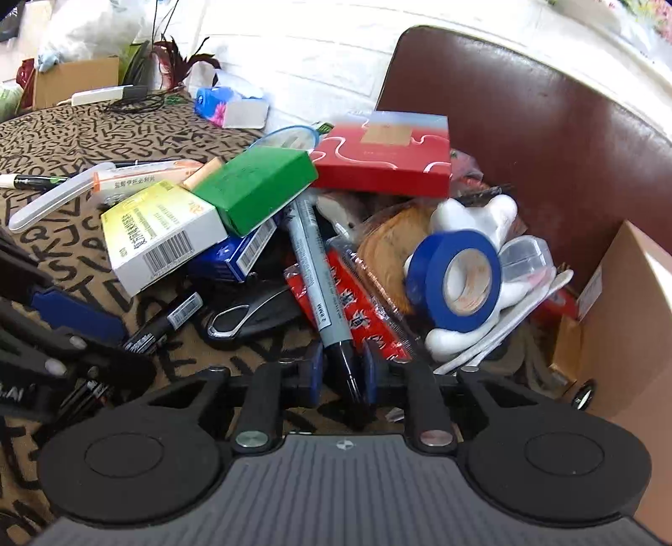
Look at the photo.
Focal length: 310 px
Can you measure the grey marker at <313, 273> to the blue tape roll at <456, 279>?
roughly 7.6 cm
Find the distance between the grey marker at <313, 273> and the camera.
roughly 16.4 cm
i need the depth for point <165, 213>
roughly 16.4 cm
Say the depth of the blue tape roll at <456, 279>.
roughly 15.9 cm
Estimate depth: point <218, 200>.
roughly 16.3 cm
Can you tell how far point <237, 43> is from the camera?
roughly 54.3 cm
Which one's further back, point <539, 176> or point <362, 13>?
point <362, 13>
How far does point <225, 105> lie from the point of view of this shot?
roughly 47.7 cm
